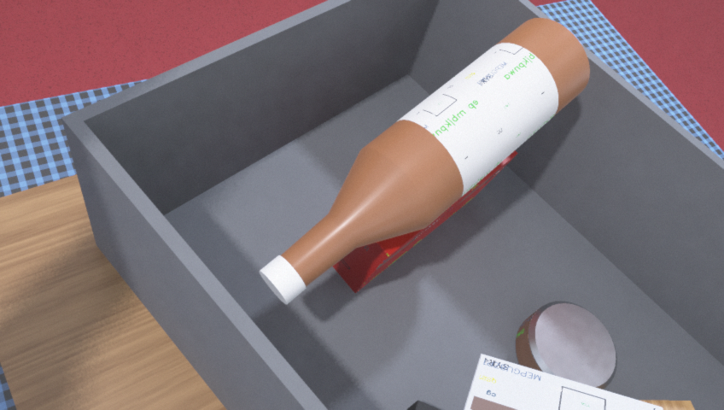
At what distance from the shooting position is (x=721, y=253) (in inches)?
21.10

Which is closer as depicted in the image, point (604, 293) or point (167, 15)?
point (604, 293)

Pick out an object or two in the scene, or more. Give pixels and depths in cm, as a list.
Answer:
- bottle (440, 149): 42.5 cm
- can (568, 344): 52.7 cm

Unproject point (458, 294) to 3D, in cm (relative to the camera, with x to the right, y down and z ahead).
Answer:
(9.2, 8.4, 56.8)

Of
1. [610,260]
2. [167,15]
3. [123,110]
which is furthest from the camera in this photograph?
[167,15]

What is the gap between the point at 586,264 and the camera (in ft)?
2.04

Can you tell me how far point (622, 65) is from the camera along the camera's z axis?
2.707ft

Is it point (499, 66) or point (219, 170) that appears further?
point (219, 170)

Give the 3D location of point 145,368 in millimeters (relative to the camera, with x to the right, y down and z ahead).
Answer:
(-169, 128, 470)

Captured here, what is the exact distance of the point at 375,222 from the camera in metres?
0.42

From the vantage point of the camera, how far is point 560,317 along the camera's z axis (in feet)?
1.77

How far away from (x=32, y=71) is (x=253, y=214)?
146.1 cm

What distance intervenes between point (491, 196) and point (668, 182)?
0.17 m

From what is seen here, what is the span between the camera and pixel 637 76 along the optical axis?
32.27 inches

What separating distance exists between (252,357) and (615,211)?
41.3 centimetres

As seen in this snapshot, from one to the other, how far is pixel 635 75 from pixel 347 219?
1.918 ft

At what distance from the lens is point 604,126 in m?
0.56

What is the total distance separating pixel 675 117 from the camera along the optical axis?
79.2 centimetres
